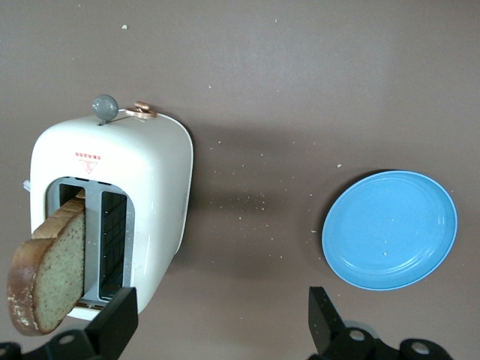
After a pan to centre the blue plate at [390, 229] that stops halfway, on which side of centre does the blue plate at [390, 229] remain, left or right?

Right

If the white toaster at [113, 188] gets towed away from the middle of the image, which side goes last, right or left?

Right

